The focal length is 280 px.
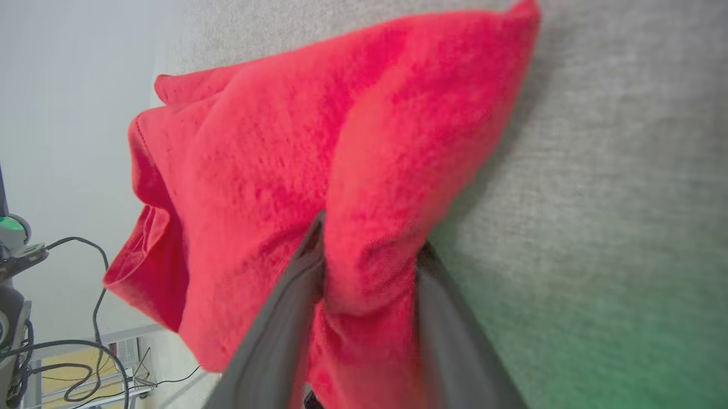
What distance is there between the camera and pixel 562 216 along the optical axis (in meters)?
0.06

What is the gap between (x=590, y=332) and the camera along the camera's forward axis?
61 mm

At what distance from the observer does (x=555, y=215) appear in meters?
0.06

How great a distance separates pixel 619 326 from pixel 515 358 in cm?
2.5

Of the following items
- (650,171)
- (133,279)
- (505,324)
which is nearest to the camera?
(650,171)

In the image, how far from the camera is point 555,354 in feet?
0.21

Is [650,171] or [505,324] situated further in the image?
[505,324]

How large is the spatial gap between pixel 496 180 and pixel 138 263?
18.3cm

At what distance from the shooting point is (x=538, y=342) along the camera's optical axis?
68 millimetres

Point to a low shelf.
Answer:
(54, 381)

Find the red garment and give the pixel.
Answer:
[273,170]

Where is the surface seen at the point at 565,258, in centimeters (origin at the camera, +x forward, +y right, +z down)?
(6.3, 4.7, 1.3)

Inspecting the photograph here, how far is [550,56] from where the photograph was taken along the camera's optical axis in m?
0.06

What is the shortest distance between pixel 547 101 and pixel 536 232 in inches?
1.21

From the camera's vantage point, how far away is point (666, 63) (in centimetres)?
4.8

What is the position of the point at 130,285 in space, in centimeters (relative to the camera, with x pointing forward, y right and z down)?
(14.9, -12.8, 4.7)

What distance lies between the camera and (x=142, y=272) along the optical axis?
14.9cm

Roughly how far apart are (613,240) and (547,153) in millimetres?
23

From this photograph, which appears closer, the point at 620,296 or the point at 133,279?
the point at 620,296
